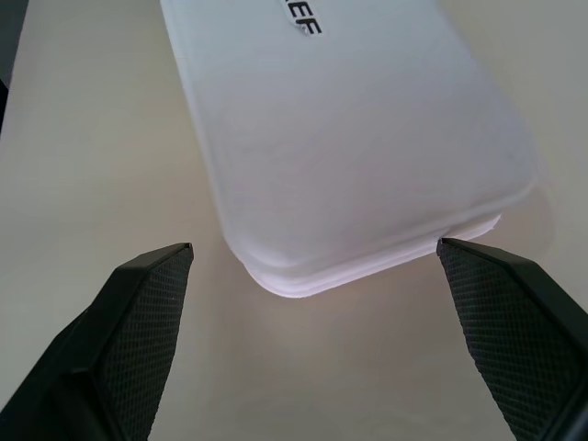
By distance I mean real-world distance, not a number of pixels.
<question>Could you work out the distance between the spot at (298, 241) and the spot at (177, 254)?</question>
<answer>3 cm</answer>
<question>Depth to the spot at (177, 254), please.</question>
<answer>9 cm</answer>
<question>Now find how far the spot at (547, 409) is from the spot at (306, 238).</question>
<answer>6 cm</answer>
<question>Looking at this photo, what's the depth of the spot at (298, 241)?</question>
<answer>10 cm</answer>
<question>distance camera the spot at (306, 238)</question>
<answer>10 cm</answer>
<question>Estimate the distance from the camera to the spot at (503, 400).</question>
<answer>7 cm</answer>
